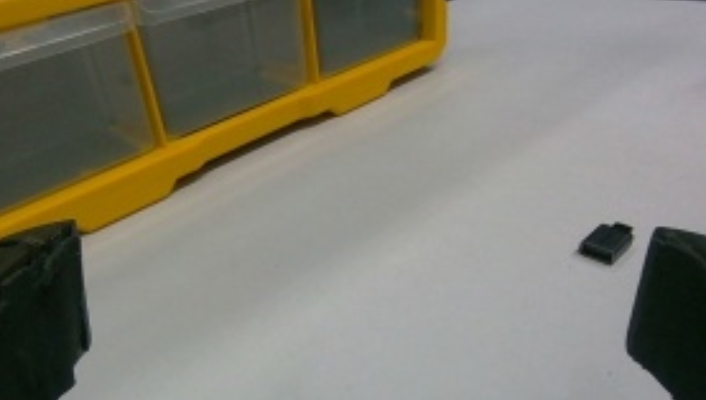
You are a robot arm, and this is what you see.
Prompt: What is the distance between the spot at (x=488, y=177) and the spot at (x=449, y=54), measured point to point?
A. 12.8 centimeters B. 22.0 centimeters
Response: B

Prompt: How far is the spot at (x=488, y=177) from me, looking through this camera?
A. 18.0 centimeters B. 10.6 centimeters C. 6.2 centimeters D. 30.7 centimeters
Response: D

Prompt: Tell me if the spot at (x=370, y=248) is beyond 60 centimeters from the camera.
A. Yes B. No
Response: B

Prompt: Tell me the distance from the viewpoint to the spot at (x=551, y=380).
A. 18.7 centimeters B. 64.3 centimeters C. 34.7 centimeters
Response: A

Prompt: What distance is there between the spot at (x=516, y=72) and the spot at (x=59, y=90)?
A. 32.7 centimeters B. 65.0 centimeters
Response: A

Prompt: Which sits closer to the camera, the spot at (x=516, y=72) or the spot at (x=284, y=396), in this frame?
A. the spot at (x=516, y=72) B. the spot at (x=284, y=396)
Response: B

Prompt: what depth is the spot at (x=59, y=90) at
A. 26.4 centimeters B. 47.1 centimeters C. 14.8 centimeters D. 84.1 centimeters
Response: A

